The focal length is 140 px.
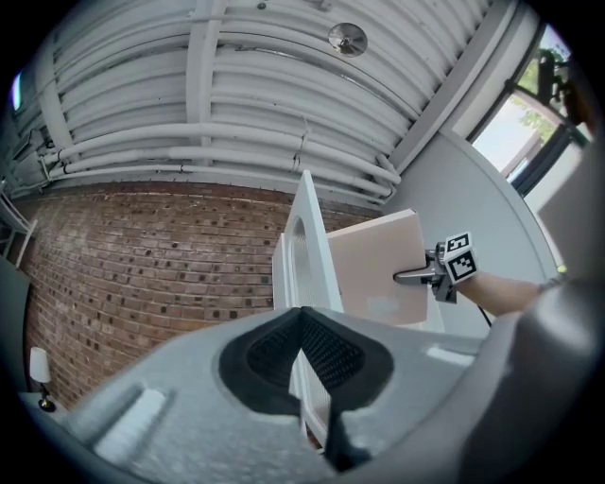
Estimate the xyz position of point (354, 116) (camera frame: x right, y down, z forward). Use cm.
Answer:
(45.1, -106.8, 97.1)

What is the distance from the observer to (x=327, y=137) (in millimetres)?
1140

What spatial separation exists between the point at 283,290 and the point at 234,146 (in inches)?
47.00

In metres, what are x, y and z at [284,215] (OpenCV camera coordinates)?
(-0.140, -0.183, 1.045)

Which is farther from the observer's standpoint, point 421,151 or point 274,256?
point 421,151

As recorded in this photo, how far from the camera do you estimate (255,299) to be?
686 mm

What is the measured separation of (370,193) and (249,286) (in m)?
1.423

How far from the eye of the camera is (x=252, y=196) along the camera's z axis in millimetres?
1040

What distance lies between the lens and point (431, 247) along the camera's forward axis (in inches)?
41.00

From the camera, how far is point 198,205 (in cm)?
83.8

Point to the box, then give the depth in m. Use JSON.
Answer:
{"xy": [378, 269], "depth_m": 0.313}

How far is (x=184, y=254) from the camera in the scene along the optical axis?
0.658 m

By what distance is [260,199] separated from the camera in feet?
3.430

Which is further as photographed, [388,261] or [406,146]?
[406,146]

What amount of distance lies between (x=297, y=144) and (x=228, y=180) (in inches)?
24.33

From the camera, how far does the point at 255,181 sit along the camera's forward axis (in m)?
1.098

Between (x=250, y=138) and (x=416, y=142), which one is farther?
(x=416, y=142)

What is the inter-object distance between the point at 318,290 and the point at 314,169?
0.970 meters
